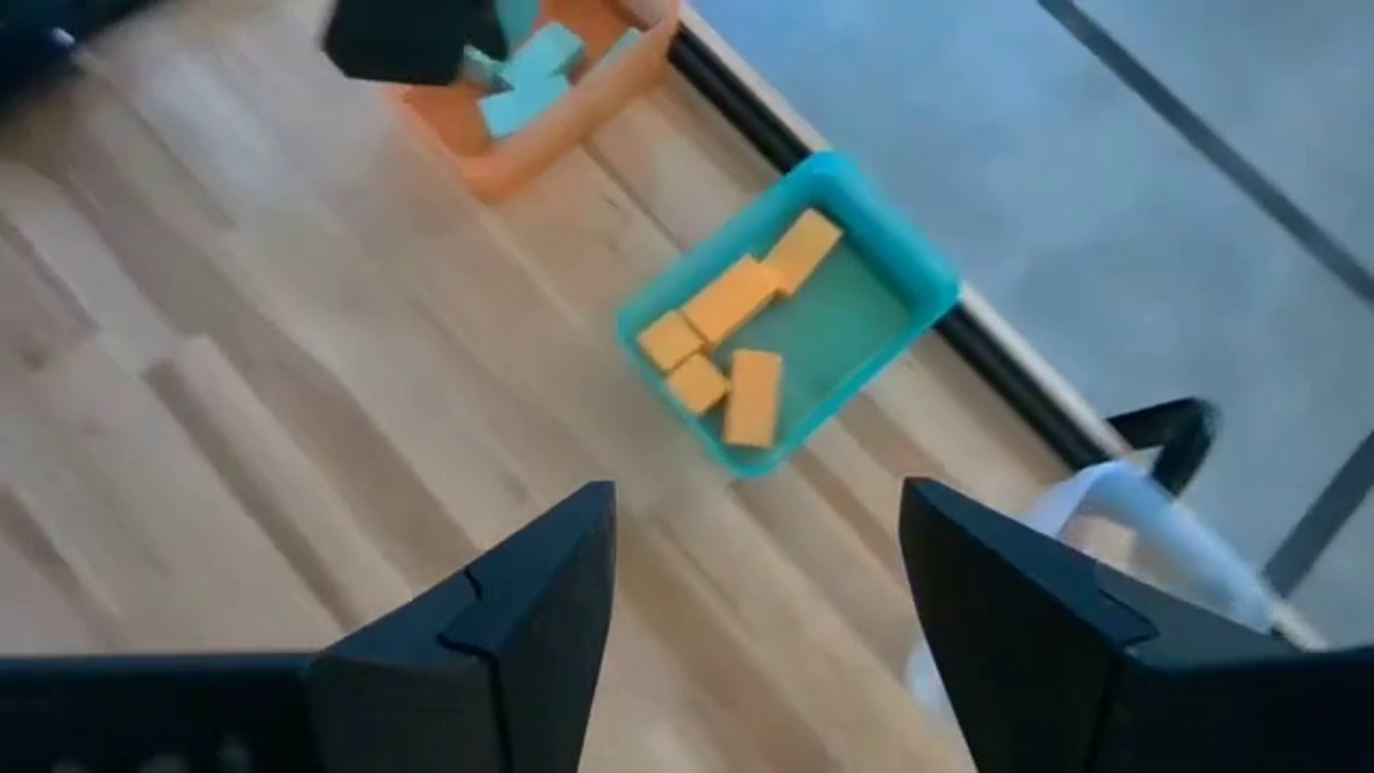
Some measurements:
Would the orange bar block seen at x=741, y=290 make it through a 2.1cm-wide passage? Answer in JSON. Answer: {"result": false}
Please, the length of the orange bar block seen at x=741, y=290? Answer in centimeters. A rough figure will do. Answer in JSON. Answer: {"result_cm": 6}
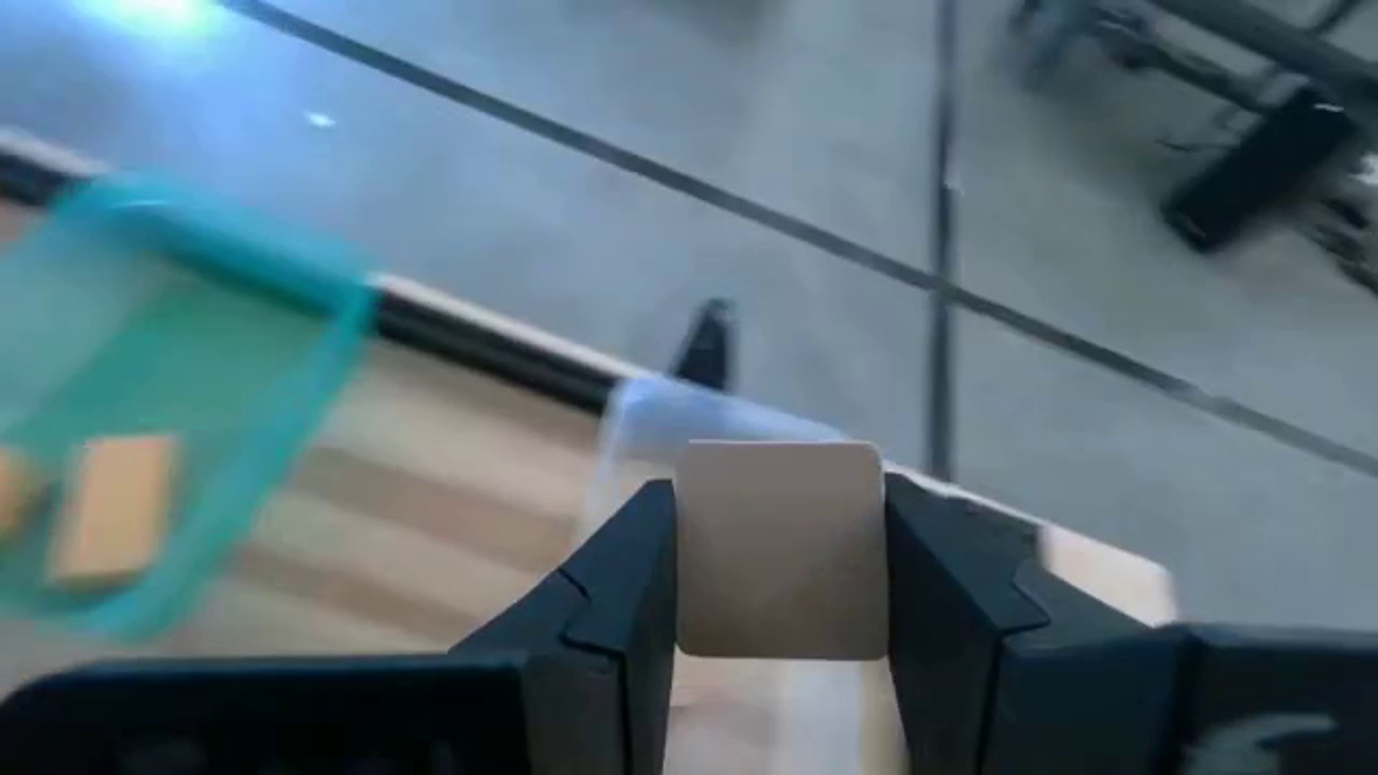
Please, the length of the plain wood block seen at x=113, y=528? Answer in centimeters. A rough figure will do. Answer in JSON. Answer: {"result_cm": 6}
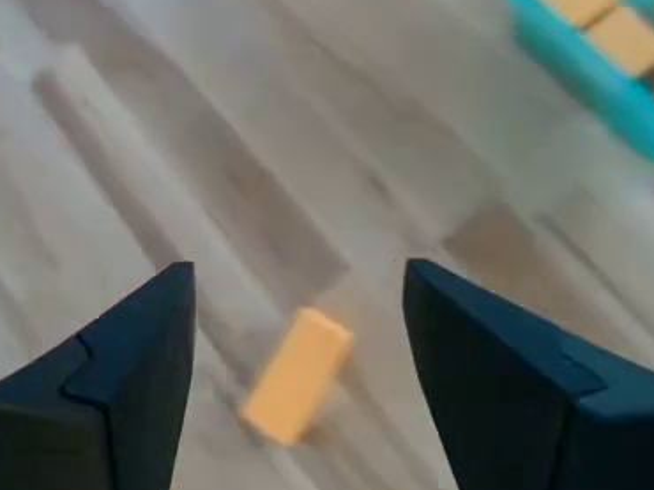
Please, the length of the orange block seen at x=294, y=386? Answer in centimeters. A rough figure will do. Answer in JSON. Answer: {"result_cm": 6}
